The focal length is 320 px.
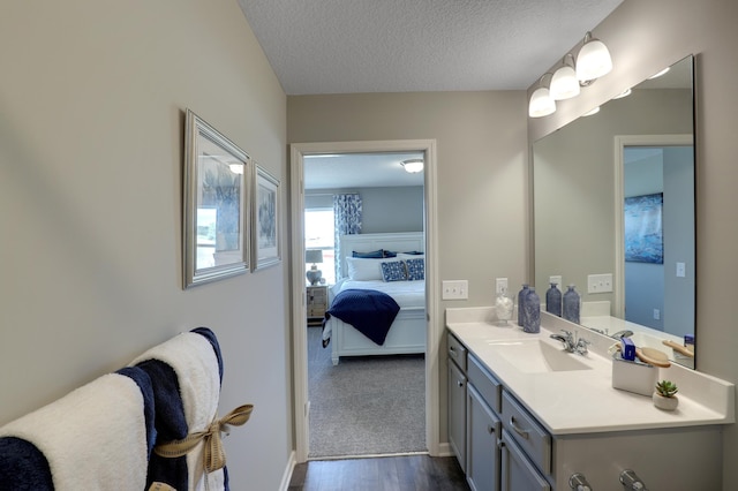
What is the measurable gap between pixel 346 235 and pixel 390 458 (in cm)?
426

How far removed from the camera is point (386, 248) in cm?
607

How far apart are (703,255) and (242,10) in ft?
6.62

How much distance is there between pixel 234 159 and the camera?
121cm

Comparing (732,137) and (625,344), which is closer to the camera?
(732,137)

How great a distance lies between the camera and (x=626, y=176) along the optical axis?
142cm

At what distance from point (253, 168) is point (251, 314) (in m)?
0.65

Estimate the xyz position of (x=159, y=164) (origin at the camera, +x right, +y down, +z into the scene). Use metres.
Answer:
(-0.53, -0.20, 0.81)

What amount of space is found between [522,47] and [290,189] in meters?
1.58

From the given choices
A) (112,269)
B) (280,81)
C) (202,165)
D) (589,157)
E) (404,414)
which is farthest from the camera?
(404,414)

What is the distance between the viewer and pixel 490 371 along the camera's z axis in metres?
1.46

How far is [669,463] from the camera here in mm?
1027

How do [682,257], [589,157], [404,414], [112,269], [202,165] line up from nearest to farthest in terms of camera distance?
1. [112,269]
2. [202,165]
3. [682,257]
4. [589,157]
5. [404,414]

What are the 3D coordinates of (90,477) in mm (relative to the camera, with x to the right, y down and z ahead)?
(-366, 305, 422)

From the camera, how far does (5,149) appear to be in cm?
45

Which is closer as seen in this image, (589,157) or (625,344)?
(625,344)

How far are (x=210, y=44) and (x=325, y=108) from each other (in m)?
1.13

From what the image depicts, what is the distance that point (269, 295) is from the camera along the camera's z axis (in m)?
1.72

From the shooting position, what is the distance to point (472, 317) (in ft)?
7.13

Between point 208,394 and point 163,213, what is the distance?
0.46 meters

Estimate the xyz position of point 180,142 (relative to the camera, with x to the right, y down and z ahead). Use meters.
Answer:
(-0.52, -0.29, 0.89)

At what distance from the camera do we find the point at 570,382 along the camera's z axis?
1.29 meters

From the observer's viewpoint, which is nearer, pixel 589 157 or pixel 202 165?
pixel 202 165
